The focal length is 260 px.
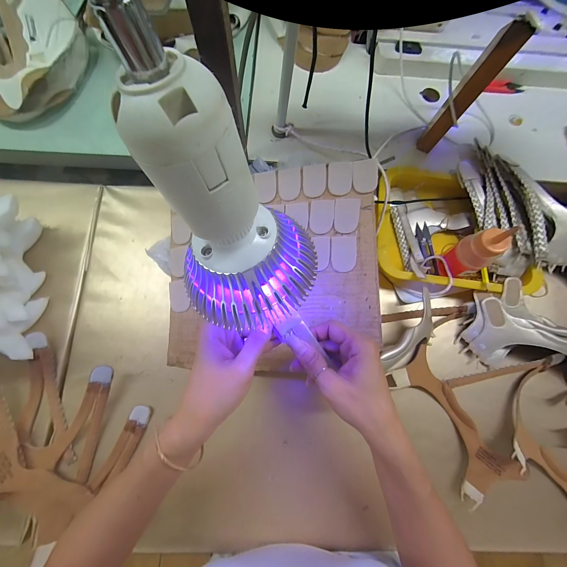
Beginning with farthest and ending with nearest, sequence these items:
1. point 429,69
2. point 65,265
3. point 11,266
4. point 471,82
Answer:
point 429,69 > point 65,265 > point 11,266 > point 471,82

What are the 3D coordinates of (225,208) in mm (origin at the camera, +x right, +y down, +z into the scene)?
(-23, -30, 104)

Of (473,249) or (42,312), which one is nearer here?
(473,249)

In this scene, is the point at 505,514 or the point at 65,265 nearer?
the point at 505,514

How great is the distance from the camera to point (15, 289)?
0.37 m

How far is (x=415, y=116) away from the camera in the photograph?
46.2cm

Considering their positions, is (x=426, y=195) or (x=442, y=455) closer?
(x=442, y=455)

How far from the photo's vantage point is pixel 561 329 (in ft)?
1.23

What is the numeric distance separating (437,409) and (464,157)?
42.3 centimetres

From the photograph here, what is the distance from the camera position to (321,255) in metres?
0.36

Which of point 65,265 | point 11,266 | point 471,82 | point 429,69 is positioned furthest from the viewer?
point 429,69

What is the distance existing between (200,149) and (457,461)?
488mm

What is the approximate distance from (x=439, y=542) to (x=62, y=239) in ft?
2.07

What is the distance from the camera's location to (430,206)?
45.6cm

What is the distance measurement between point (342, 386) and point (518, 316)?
326mm

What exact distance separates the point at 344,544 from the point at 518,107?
768 millimetres

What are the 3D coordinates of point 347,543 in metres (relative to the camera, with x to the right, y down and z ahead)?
(0.084, 0.340, 0.341)

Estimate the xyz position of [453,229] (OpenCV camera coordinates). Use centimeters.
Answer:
(28.6, -9.0, 43.8)

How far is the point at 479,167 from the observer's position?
43.3 centimetres

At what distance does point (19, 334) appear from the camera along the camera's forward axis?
14.38 inches

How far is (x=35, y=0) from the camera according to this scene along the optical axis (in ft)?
1.32

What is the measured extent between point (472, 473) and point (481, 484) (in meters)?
0.01

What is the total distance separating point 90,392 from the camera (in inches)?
13.79
